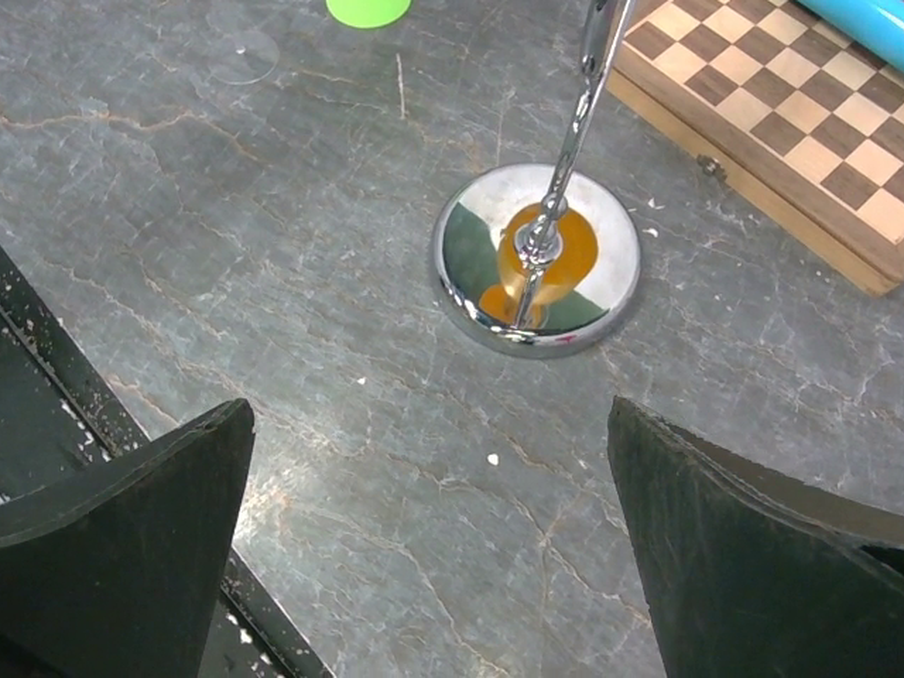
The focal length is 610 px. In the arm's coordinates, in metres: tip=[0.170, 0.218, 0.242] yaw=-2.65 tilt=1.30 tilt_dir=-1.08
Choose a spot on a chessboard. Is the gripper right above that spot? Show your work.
Chessboard: at (834, 141)
Where the gripper would land: (438, 527)
Error right in the picture ≈ 0.289 m
Error up in the picture ≈ 0.263 m
Picture right, in the arm's axes = (cos(yaw), sin(yaw)) = (cos(-2.65), sin(-2.65)) = (-0.882, -0.472)
Picture up, in the arm's axes = (-sin(yaw), cos(yaw)) = (0.472, -0.882)
Move = error right × picture right + error up × picture up = 0.289 × (-0.882, -0.472) + 0.263 × (0.472, -0.882) = (-0.131, -0.368) m
Goal = tip + move = (0.170, 0.218) + (-0.131, -0.368) = (0.039, -0.150) m
Length of the move = √((-0.131)² + (-0.368)²) = 0.391 m
Lined up (within 0.02 m)? 0.391 ≥ 0.02, so no
